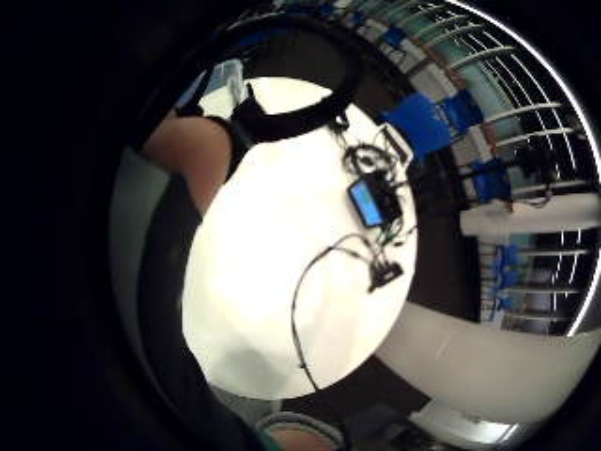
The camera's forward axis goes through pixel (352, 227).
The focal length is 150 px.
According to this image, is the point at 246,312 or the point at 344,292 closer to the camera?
the point at 246,312

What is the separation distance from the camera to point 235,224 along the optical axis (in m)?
0.267

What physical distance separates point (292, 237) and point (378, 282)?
0.247 metres

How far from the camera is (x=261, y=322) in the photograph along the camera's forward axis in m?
0.269

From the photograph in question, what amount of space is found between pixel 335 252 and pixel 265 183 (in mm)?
235

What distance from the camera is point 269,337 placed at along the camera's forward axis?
0.269 metres

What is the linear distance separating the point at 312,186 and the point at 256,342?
41.6 cm

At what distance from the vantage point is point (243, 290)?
261 mm

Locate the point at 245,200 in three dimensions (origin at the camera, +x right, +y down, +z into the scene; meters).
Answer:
(-0.235, -0.060, 0.281)

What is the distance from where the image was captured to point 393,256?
45.8cm

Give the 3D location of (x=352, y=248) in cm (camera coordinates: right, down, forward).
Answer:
(-0.1, 5.6, 39.6)

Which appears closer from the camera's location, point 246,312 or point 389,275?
point 246,312

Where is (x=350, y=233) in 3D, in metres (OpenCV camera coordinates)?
(-0.006, 0.017, 0.391)

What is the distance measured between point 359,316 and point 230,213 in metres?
0.415

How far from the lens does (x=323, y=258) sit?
35.9 cm

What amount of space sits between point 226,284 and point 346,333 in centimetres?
32.7

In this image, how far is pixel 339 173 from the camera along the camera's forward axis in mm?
396

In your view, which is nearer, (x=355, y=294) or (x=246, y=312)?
(x=246, y=312)

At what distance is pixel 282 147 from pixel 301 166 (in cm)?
7.3

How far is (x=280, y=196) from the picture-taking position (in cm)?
32.3

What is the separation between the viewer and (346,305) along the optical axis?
0.370m
